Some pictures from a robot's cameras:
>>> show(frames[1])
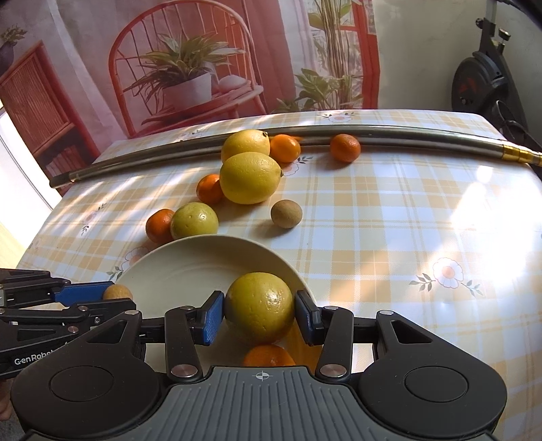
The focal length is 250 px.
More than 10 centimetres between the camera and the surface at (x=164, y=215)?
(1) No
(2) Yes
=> 2
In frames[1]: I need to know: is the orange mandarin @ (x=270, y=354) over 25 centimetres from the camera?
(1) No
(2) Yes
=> 1
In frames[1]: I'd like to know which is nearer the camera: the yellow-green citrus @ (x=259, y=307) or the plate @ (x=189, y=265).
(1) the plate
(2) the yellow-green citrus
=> 2
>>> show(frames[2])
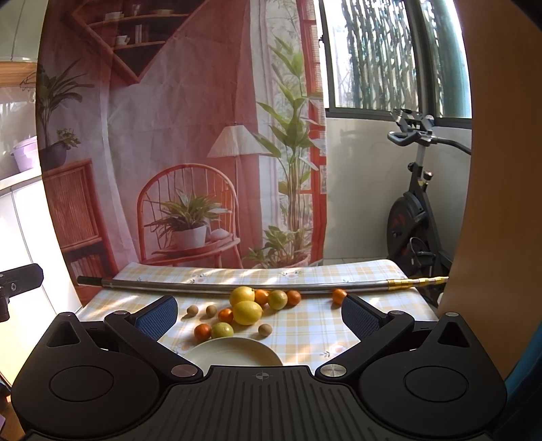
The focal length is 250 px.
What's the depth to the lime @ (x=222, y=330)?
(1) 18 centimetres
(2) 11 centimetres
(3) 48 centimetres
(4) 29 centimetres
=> 3
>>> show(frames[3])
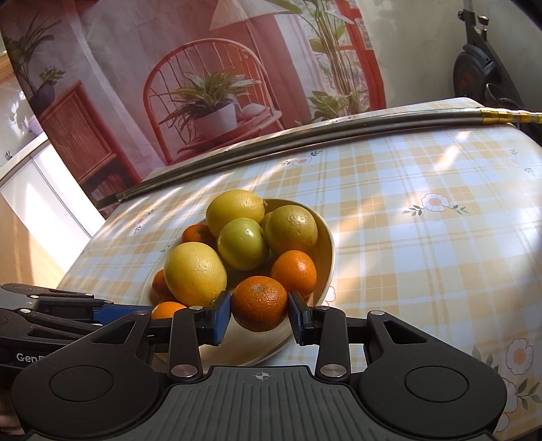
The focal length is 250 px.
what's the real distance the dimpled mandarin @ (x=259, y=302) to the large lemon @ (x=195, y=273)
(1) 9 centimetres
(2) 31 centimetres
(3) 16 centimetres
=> 1
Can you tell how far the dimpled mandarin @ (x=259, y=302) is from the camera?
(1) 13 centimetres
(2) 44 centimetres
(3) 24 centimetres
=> 1
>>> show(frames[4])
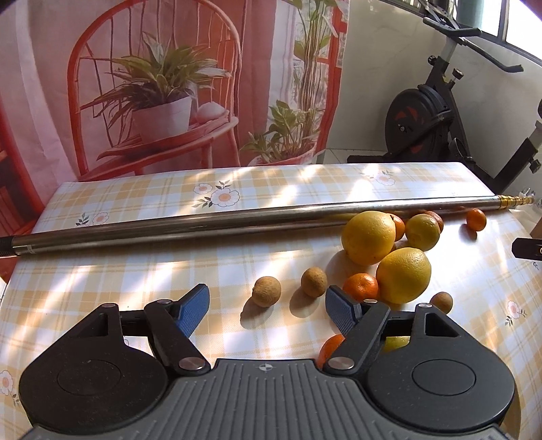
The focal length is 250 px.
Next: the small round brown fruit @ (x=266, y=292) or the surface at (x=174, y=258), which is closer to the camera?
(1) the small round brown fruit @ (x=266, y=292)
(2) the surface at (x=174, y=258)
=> 1
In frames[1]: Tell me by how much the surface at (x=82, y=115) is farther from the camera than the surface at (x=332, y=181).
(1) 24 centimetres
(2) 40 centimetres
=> 1
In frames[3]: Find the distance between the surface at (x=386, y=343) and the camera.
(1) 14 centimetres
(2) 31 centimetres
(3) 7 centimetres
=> 3
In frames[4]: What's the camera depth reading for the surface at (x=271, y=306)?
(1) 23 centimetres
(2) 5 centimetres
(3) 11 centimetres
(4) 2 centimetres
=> 1
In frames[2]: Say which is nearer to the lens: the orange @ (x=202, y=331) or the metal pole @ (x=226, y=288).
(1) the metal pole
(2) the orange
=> 2
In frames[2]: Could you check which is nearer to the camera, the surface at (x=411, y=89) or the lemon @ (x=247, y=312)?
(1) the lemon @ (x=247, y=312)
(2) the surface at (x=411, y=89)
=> 1
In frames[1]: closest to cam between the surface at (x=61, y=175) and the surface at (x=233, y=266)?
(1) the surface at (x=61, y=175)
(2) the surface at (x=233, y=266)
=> 2
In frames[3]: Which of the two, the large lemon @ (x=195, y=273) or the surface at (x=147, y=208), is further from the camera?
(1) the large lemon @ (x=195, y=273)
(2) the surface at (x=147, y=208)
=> 2
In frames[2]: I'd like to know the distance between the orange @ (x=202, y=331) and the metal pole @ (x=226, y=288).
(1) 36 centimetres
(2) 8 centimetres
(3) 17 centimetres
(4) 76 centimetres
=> 3
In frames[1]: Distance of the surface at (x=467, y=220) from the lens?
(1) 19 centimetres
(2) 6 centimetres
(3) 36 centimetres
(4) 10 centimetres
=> 1
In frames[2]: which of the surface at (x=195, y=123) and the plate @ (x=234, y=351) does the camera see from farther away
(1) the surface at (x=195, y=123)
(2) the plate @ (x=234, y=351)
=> 1
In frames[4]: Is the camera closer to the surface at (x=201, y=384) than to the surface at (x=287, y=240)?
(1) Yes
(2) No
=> 1
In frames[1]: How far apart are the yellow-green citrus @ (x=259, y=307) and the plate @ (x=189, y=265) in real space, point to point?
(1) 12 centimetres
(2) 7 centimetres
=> 1
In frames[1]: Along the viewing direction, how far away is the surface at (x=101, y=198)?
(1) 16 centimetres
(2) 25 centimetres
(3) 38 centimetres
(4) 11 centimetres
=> 3
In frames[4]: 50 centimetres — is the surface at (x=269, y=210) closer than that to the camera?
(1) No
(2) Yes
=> 2
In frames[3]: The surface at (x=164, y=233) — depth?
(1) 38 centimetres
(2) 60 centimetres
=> 1
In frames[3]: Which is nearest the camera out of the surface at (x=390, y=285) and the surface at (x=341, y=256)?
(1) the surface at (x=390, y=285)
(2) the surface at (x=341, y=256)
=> 1
